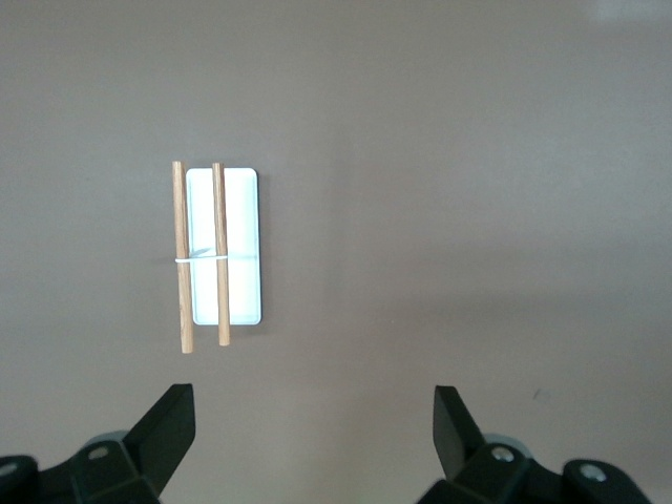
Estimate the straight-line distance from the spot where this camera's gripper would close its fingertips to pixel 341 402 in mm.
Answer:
526

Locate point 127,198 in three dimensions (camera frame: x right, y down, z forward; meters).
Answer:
(-0.327, -0.089, 0.625)

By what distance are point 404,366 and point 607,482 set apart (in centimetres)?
57.7

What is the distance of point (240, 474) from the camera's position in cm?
67.3

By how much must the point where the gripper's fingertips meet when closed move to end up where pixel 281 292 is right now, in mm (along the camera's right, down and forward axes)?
(-80, -6, 477)

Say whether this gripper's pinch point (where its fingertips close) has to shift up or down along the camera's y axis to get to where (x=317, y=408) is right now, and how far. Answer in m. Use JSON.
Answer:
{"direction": "down", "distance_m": 0.186}

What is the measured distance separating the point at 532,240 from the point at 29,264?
79.1cm

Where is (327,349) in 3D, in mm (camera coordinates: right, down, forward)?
(-20, 148, 651)

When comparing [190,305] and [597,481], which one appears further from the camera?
[190,305]

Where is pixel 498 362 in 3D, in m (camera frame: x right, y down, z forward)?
(0.257, 0.172, 0.654)

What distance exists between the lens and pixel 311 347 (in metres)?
0.650

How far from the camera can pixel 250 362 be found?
0.653 meters

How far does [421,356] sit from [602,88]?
0.495 metres

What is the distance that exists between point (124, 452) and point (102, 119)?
2.102 feet

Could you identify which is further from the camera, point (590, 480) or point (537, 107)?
point (537, 107)

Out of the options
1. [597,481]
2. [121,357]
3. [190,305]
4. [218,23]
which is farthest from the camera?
[121,357]

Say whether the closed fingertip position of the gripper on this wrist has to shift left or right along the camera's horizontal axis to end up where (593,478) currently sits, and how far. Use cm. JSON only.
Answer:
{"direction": "right", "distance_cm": 7.0}

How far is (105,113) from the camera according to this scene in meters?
0.612

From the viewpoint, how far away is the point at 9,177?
0.621 metres

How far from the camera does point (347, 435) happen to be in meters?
0.666

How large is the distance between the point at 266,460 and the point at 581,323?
55.9 cm

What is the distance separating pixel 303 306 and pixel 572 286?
428 millimetres

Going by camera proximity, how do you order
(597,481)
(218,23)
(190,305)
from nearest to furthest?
(597,481)
(190,305)
(218,23)

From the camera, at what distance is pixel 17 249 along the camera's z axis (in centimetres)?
63.2

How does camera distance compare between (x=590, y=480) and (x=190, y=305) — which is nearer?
(x=590, y=480)

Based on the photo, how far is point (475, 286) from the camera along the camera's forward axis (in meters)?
0.641

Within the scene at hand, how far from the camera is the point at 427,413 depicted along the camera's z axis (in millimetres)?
663
